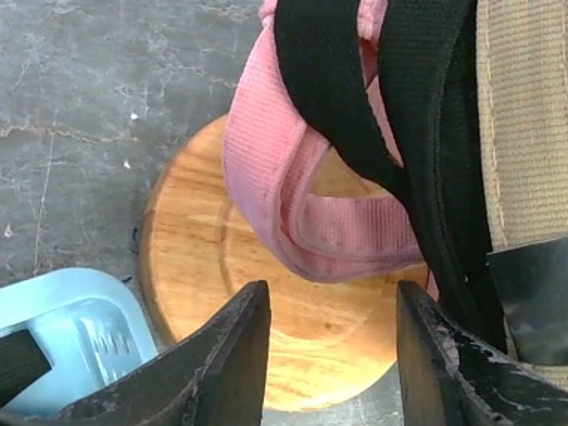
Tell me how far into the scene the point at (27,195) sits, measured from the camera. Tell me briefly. The camera depth at the point at (27,195) is 0.259 meters.
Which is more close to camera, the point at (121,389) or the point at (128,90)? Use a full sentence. Between the point at (121,389) and the point at (128,90), the one closer to the camera is the point at (121,389).
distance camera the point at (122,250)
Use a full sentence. The estimated depth of the point at (122,250) from the camera is 0.272 meters.
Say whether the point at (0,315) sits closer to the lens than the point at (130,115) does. yes
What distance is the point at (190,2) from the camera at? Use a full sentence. Seen from the camera, the point at (190,2) lies at a depth of 0.308 meters.
